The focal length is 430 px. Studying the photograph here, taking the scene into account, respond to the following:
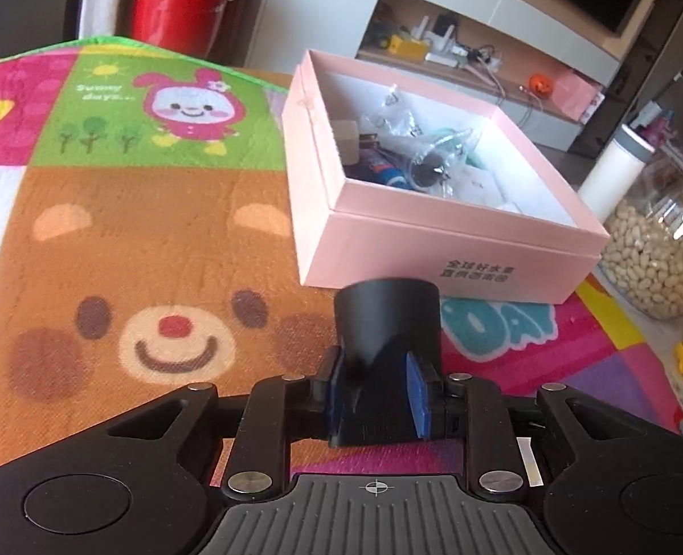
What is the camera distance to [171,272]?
209 mm

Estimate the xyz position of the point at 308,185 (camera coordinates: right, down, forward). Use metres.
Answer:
(-0.019, -0.052, 0.236)

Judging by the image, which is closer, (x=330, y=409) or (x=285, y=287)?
(x=330, y=409)

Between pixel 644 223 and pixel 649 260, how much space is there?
6.0cm

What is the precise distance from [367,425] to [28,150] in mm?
277

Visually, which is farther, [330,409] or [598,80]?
[598,80]

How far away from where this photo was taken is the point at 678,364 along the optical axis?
0.512m

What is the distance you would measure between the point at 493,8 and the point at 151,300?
6.770 ft

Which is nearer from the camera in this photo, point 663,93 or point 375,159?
point 375,159

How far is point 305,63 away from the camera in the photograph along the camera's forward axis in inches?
12.05

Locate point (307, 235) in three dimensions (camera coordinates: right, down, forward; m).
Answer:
(-0.018, -0.022, 0.226)

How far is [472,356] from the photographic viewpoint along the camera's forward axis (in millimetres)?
234

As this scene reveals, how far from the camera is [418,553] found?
4.7 centimetres

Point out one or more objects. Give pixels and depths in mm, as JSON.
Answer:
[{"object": "black nozzle-shaped attachment", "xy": [385, 335], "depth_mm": 158}, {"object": "pink box", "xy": [454, 255], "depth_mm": 231}, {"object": "white bottle", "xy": [613, 176], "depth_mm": 525}]

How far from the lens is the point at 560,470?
0.225 ft

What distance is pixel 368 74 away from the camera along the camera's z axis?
34.0cm

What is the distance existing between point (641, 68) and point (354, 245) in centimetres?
320.7

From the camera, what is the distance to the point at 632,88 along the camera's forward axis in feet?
7.562
